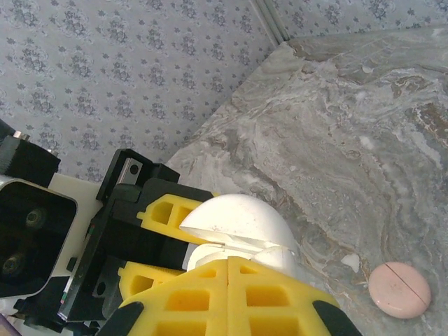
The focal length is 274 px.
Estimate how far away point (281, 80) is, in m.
0.645
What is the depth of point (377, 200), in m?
0.333
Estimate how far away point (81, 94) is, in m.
0.628
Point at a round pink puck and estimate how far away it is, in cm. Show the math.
Location: (399, 288)
Edge pixels: (380, 309), (418, 271)
Apparent span = √((418 − 380)² + (309 − 271)²) = 54 px
Real span ≈ 4.9 cm
Depth = focal length × real span / apparent span = 274 × 4.9 / 54 = 24.9 cm
